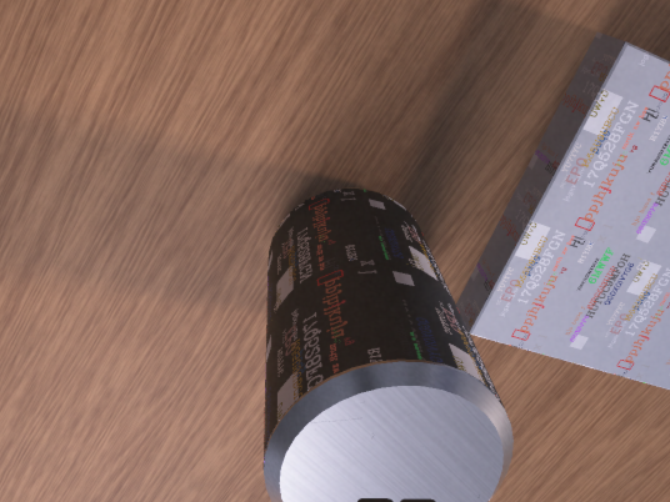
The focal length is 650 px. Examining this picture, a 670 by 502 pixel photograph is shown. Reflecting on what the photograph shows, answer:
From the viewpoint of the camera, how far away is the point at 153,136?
24.4cm

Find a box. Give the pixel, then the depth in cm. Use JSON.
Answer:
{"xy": [649, 220], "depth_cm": 25.0}

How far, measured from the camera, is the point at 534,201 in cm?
24.7

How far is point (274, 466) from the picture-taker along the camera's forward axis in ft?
0.53

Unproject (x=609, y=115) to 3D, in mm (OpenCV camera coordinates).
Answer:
(100, -49, 229)

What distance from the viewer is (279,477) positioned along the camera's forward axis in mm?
163

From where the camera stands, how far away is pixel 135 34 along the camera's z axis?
22.7cm

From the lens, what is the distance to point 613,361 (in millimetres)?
282

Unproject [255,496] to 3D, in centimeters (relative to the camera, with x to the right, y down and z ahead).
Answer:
(-4.0, 12.5, 33.2)

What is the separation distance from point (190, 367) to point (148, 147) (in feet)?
0.34

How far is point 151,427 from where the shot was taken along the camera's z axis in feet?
1.01

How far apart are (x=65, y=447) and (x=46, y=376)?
1.62 inches

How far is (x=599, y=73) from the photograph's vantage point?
229mm

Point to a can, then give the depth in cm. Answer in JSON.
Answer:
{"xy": [371, 372], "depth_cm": 15.4}

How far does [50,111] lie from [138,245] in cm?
6.0
